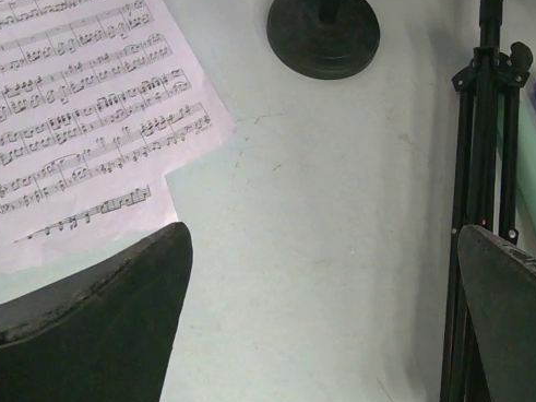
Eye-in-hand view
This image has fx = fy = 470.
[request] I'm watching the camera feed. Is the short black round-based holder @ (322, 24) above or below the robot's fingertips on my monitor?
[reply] The short black round-based holder @ (322, 24) appears above the robot's fingertips in the picture.
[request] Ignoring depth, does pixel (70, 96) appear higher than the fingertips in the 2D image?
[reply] Yes.
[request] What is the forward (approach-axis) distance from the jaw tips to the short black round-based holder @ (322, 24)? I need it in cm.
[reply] Looks like 31.7 cm.
